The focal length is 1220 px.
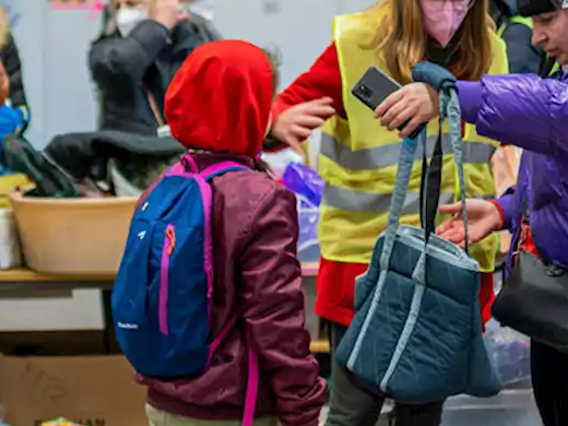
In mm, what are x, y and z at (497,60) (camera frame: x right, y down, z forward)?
(446, -321, 2610)

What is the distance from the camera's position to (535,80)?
206cm

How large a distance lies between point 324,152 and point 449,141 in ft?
0.85

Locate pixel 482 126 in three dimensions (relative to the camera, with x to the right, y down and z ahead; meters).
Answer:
(0.32, -0.14, 2.04)

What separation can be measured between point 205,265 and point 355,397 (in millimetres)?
459

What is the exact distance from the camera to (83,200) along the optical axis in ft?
10.9

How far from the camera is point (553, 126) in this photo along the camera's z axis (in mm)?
2029

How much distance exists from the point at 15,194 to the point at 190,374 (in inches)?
55.0

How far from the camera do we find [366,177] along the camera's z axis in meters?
2.54

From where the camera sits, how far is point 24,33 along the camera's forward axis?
252 inches

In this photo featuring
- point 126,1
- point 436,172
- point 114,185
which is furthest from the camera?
point 126,1

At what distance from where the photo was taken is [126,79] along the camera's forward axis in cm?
380

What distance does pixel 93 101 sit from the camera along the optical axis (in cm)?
655

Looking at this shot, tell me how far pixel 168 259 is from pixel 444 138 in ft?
2.42

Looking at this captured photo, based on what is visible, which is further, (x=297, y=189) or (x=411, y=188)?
(x=297, y=189)

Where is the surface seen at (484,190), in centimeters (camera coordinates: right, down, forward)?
(42, -5, 262)

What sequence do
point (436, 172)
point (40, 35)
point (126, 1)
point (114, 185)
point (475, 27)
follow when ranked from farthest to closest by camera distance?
point (40, 35), point (126, 1), point (114, 185), point (475, 27), point (436, 172)

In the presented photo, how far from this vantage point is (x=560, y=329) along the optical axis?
7.02ft

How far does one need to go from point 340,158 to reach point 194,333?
2.01 feet

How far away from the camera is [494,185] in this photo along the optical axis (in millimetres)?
2706

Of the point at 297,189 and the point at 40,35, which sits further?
the point at 40,35

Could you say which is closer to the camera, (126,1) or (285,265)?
(285,265)

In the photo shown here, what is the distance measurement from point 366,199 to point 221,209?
1.58ft
